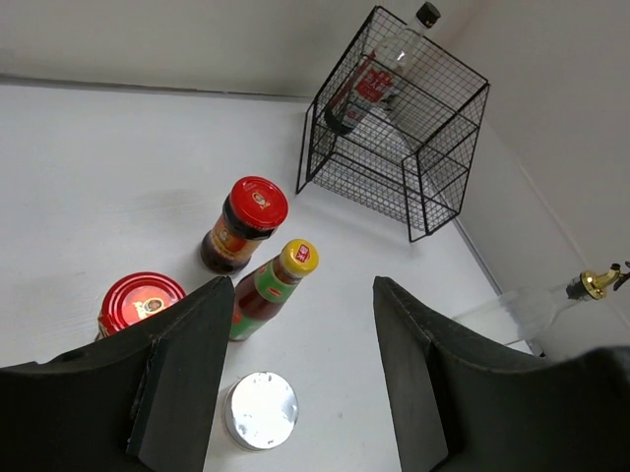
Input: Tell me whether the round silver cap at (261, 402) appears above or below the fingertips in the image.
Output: below
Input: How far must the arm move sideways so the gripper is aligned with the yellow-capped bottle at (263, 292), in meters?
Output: left: 0.046 meters
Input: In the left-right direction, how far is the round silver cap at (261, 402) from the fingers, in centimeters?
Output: left: 3.8 centimeters
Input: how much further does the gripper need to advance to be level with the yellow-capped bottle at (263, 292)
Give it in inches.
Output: 4.5 inches
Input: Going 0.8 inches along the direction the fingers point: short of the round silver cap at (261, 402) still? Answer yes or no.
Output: no
